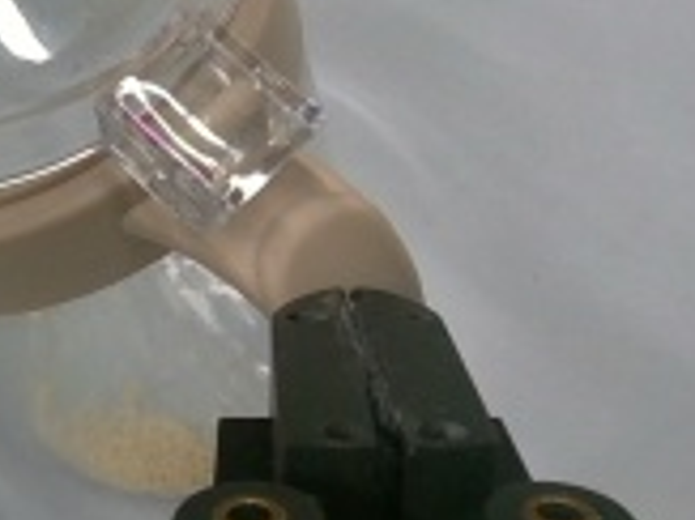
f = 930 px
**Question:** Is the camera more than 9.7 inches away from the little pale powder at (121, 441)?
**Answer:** no

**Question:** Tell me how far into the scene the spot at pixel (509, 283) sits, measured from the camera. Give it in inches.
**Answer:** 7.8

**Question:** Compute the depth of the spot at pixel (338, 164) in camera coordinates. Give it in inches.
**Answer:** 8.8

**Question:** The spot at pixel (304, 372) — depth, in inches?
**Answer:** 3.2

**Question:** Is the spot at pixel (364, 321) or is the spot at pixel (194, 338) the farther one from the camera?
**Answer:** spot at pixel (194, 338)

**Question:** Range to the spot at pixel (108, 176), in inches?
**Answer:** 3.6

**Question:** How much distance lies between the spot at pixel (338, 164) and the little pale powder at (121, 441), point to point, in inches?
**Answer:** 3.2

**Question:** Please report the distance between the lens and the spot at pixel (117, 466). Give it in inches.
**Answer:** 7.4

